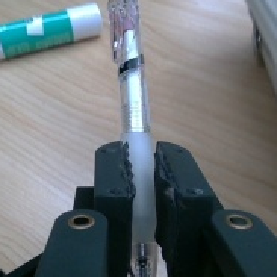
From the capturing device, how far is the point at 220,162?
0.197 metres

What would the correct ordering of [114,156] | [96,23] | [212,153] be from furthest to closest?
[96,23]
[212,153]
[114,156]

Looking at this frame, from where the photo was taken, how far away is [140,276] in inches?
3.64

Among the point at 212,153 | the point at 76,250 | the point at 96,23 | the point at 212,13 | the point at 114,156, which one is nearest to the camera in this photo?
the point at 76,250

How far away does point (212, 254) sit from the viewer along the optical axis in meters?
0.074

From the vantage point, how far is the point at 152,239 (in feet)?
0.308

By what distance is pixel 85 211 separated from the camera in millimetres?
74

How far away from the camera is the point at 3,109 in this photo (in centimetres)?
22.2

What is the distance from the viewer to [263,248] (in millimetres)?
65

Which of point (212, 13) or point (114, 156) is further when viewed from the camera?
point (212, 13)

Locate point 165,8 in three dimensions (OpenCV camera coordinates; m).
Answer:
(0.025, -0.121, 0.312)

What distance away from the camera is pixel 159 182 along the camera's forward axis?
0.302 feet

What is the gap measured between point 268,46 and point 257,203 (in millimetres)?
81

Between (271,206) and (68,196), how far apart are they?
0.109m

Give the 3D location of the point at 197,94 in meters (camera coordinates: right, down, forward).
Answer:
(0.041, -0.030, 0.235)

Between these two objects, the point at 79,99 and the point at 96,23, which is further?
the point at 96,23

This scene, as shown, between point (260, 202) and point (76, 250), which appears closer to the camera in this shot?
point (76, 250)

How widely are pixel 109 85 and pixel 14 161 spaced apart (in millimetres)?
88

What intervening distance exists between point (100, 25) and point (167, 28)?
6.0cm

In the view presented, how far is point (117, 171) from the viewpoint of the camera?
0.288 feet

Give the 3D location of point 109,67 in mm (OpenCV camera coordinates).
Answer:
(-23, -55, 254)

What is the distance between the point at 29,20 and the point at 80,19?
40 mm

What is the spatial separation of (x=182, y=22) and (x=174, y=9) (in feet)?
0.073
